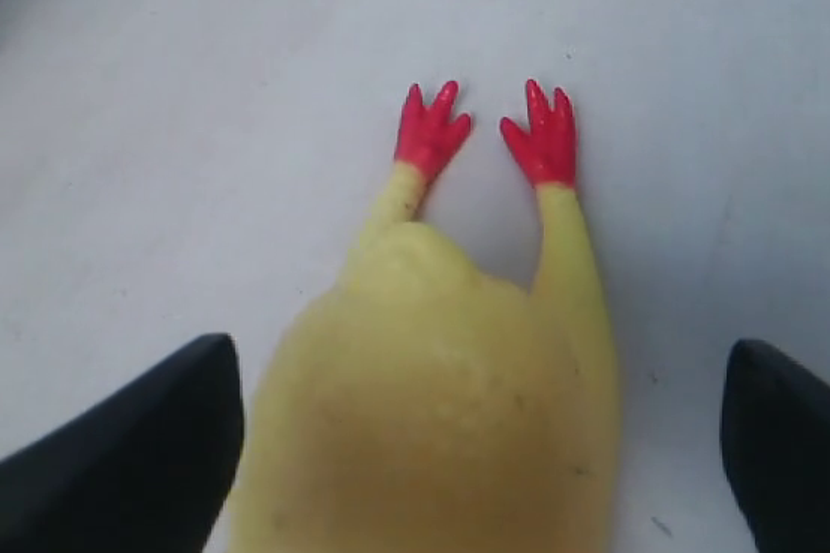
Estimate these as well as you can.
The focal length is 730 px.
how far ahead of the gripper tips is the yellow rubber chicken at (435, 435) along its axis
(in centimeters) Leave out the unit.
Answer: 1.2
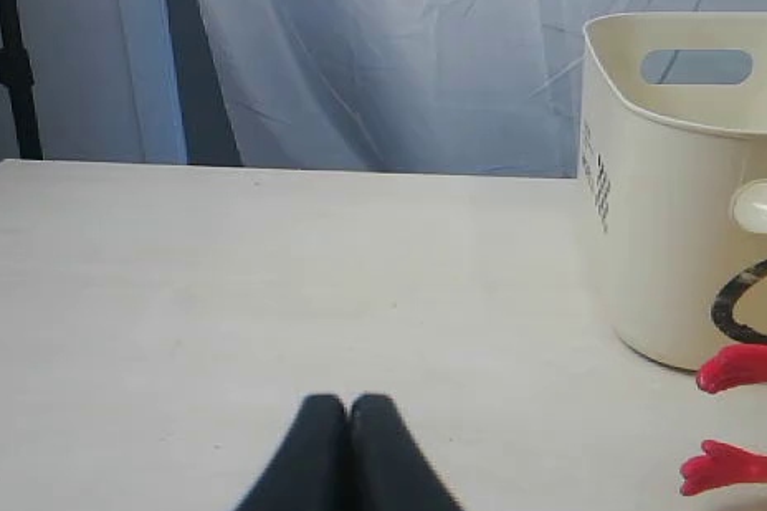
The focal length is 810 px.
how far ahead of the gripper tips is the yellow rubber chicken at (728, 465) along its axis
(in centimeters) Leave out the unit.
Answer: 17.4
